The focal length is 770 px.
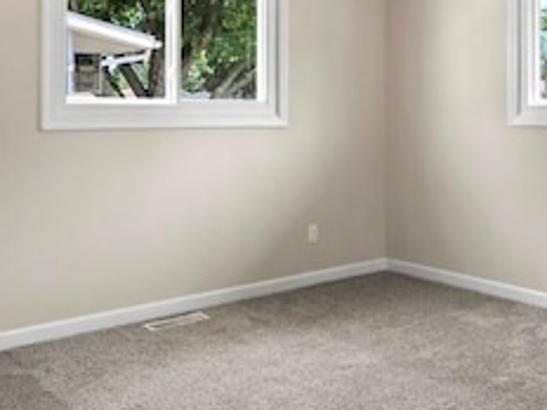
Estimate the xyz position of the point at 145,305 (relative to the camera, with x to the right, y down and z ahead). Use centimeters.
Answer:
(-68, 53, 452)

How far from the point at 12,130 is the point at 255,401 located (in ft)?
5.99

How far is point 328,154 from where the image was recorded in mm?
5189

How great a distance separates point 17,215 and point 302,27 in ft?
6.74

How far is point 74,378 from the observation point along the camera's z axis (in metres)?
3.66

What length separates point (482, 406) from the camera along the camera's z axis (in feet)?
10.1

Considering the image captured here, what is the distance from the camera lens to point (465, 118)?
15.8 ft

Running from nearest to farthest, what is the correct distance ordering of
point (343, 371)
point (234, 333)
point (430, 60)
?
point (343, 371)
point (234, 333)
point (430, 60)

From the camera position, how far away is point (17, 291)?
412 centimetres

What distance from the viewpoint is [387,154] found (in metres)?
5.46

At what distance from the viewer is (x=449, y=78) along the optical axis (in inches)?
193

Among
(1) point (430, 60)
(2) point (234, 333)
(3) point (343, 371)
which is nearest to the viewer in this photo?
(3) point (343, 371)

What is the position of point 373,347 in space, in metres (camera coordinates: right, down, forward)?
(0.51, 0.69, 3.89)

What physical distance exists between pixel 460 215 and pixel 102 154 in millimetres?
2242

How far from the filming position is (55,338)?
4.22 metres

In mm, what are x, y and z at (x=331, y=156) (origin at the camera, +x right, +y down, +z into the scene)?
(402, -335, 5204)

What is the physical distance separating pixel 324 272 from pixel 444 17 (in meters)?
1.88

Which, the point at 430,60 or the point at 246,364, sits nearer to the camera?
the point at 246,364

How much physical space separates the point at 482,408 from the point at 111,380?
160 cm

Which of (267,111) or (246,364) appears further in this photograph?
(267,111)

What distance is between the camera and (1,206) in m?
4.02

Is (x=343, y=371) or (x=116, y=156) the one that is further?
(x=116, y=156)

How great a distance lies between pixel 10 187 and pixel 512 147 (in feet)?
9.10
